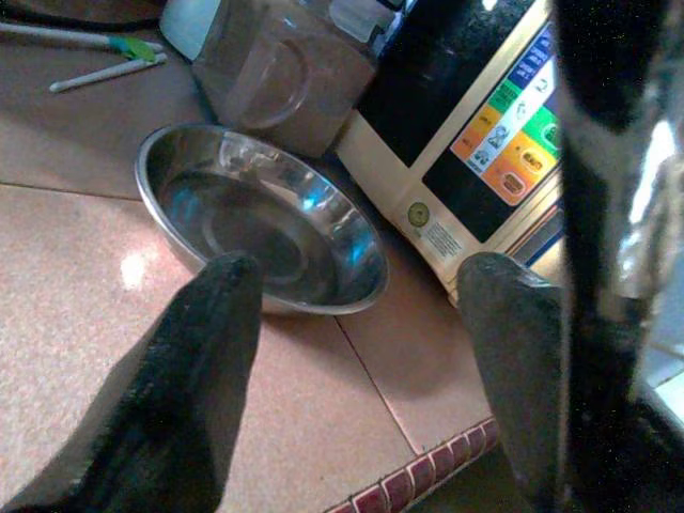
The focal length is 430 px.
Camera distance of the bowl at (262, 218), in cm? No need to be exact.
29
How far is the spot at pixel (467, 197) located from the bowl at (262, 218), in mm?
147
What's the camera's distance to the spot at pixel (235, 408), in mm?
79
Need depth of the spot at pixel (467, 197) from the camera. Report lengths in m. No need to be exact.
0.31
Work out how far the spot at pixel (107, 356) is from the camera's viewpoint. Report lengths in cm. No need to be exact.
17
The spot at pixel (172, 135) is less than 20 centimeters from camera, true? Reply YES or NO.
NO
